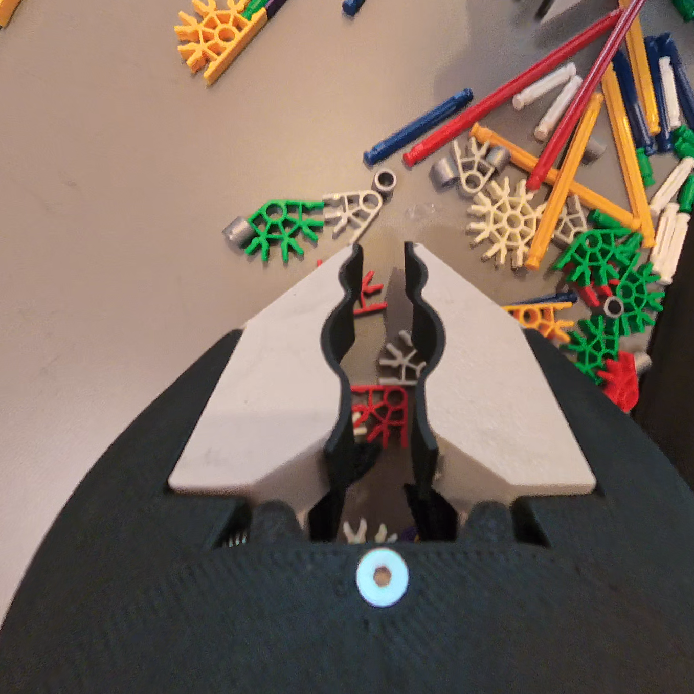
(1) Estimate, in the real 3D scene, the distance from pixel (597, 322) to the green connector at pixel (286, 225). No need to be exact. Use a full sentence.
Solution: The real-world distance between pixel (597, 322) and the green connector at pixel (286, 225) is approximately 5 inches.
(2) Checking: how far is the green connector at pixel (286, 225) from my camera right now? No need to be exact. Use a full sentence.
Solution: Measured from the camera, the green connector at pixel (286, 225) is 6 inches away.
(3) please estimate depth for pixel (599, 26)
No need to be exact. Use a full sentence.
Solution: The depth of pixel (599, 26) is 6 inches.
(4) From pixel (537, 314), how far is pixel (576, 446)? No need to be exact. Use a full sentence.
Solution: Measured in 3D, the distance from pixel (537, 314) to pixel (576, 446) is 4 inches.
(5) From this vantage point, how far off is pixel (576, 446)? No need to be exact. Use a full sentence.
Solution: Pixel (576, 446) has a depth from the camera of 3 inches.
(6) I'd like the distance from the camera to pixel (38, 176). No need to be exact. Use a full sentence.
Solution: Pixel (38, 176) sits 6 inches from the camera.
(7) Is pixel (597, 322) or pixel (575, 394) the nearer one? Use a full sentence.
Solution: Of pixel (575, 394) and pixel (597, 322), the one nearer the lens is pixel (575, 394).
(8) How far does pixel (537, 314) lie from the point of view of this shot? No need to be exact. Use a full sentence.
Solution: Pixel (537, 314) lies at roughly 6 inches from the camera.
